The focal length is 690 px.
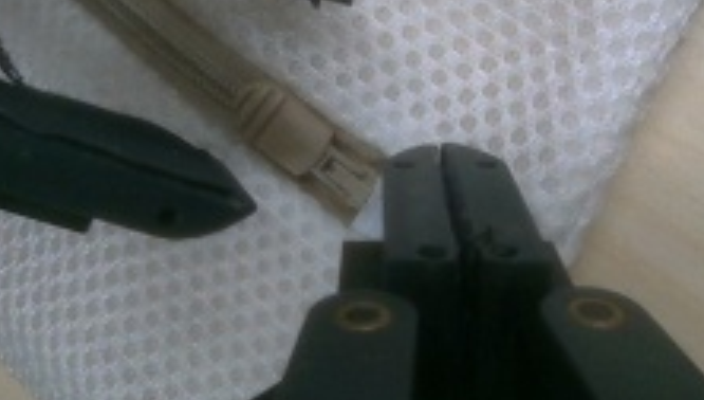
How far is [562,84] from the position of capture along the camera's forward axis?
0.325ft

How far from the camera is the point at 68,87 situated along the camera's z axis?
125mm

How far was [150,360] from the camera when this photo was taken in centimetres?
11.9

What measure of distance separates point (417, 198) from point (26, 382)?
0.092 m

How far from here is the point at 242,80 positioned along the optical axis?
0.117 meters

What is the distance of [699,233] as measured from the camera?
0.324ft

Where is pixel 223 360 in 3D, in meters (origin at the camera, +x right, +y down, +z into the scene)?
(-0.020, 0.026, 0.113)

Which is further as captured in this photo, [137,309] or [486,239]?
[137,309]

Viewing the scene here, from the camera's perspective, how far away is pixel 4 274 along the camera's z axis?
0.426ft

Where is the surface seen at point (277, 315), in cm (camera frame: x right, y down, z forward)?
(-1.2, 1.8, 11.1)

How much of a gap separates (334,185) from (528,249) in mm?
49

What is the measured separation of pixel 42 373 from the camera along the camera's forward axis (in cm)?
12.8

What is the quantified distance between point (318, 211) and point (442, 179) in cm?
3.0

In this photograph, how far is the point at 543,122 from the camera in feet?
0.329

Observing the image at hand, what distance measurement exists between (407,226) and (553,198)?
1.46 inches

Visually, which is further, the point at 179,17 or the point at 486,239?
the point at 179,17

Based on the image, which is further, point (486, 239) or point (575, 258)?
point (575, 258)

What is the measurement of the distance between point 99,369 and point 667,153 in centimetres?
9.9

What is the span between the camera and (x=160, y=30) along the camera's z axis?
0.398 feet

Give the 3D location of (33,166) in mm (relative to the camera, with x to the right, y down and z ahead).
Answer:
(-39, -4, 86)

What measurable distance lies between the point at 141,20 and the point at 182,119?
0.067ft
